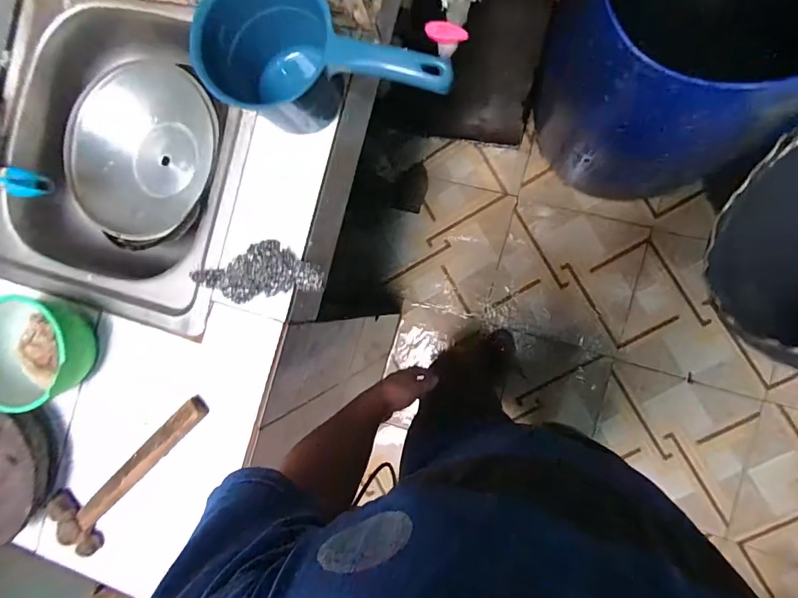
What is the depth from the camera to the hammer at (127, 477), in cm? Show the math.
Edges: (199, 395), (74, 551)
Physical size across the view ≈ 25.1 cm
Apparent size = sqrt((199 - 74)^2 + (551 - 395)^2) = 200 px
Focal length ≈ 440 px
Depth = focal length * physical size / apparent size = 440 * 25.1 / 200 = 55.2 cm
